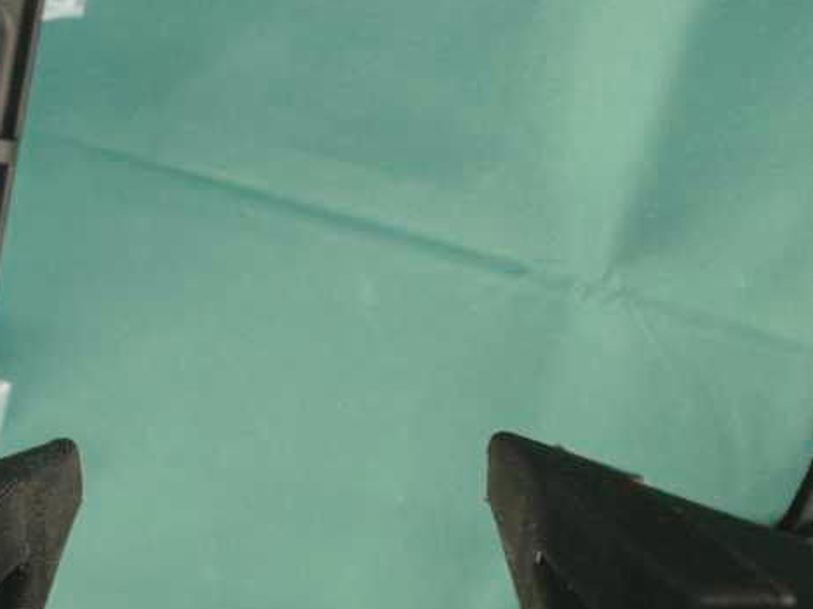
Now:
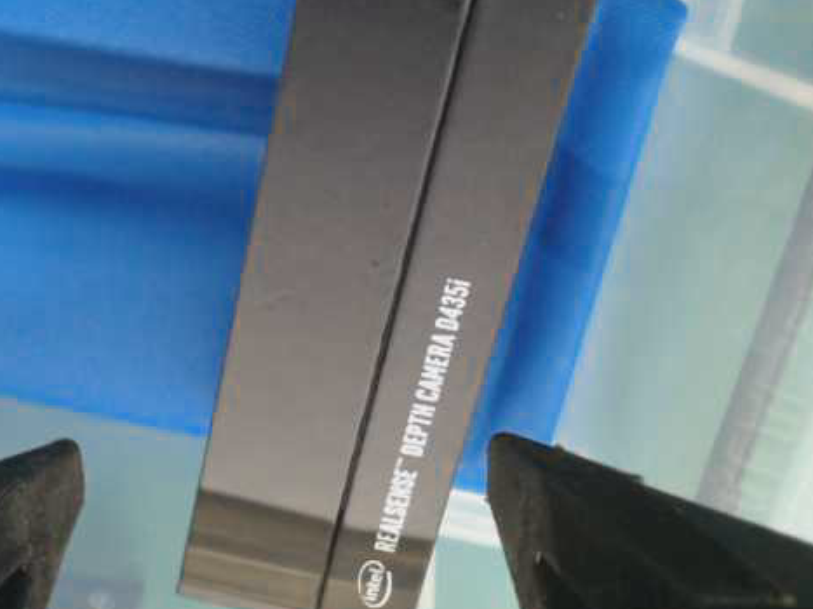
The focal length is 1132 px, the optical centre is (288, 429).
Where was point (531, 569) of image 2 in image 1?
on the gripper
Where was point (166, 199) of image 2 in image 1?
out of view
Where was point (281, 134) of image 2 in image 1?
out of view
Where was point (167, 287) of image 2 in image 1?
out of view
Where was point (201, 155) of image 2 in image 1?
out of view
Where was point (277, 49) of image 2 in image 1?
out of view
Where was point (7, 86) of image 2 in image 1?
out of view
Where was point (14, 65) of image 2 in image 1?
out of view
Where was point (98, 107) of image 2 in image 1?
out of view
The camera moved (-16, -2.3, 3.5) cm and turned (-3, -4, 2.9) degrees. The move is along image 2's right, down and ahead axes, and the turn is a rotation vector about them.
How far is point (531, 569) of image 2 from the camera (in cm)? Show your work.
In image 1: it moves with the camera, so can't triangulate
Depth by eye: about 13.8 cm
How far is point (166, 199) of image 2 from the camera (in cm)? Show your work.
In image 1: out of view, so can't triangulate
Depth by eye: about 30.6 cm
